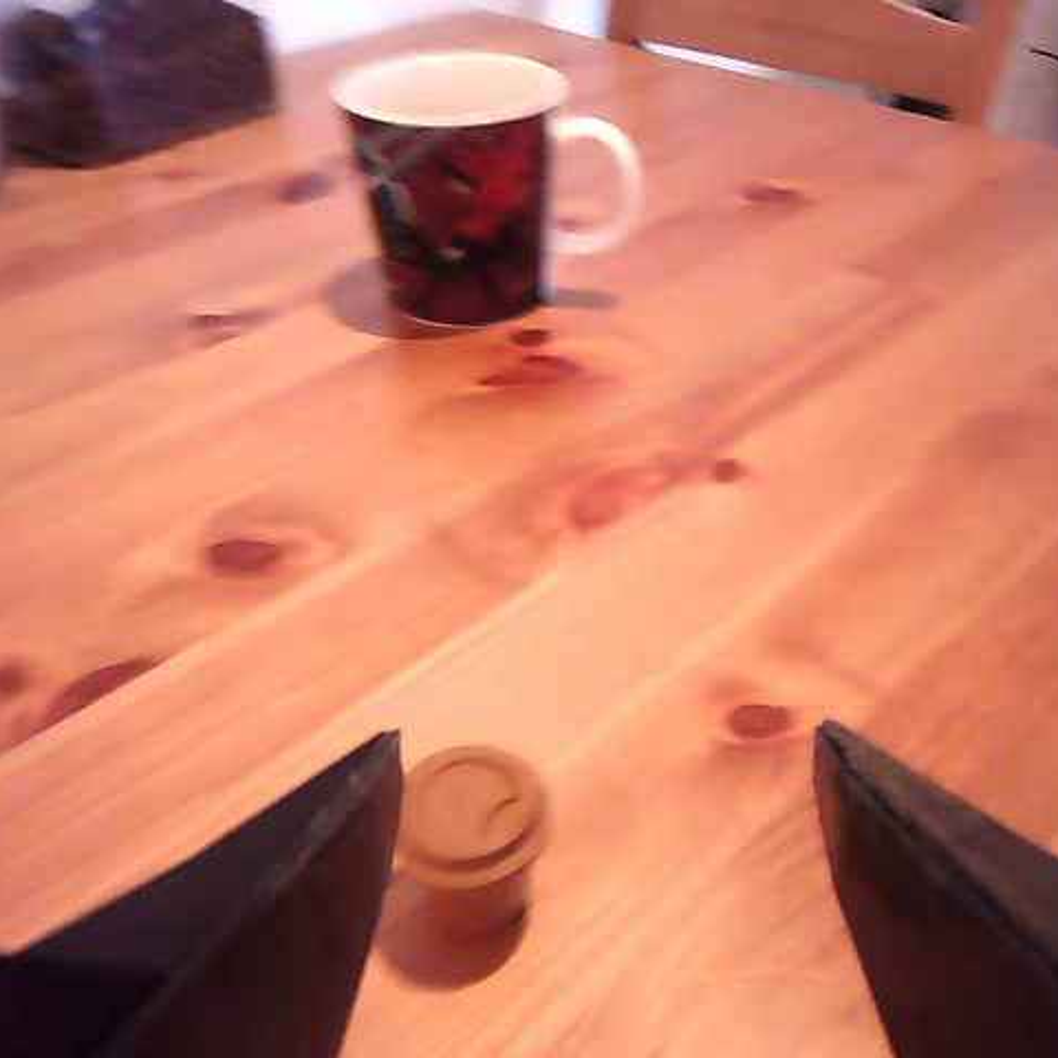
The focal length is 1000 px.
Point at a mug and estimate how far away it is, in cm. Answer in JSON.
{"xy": [459, 181], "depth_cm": 34.9}
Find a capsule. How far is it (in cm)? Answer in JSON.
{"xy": [470, 821], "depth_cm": 18.3}
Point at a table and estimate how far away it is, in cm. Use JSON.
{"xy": [911, 486], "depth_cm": 30.9}
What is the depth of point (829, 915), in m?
0.20
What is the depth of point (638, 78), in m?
0.64
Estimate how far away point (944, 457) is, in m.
0.32
